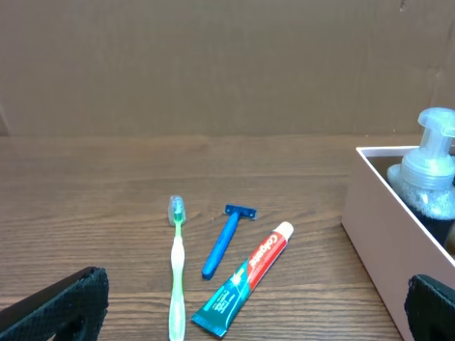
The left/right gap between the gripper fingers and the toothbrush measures ten centimetres left.
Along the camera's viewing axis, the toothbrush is thirty-eight centimetres out.
